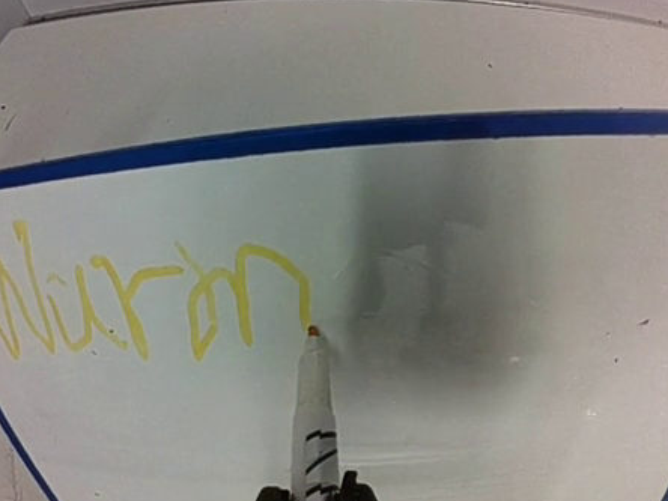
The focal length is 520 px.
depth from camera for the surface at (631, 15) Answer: 44.9 centimeters
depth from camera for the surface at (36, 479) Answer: 21.7 centimeters
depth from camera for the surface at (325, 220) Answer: 13.6 centimeters
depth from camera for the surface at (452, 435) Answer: 16.6 centimeters
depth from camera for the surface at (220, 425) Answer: 17.7 centimeters
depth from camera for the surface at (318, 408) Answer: 11.5 centimeters
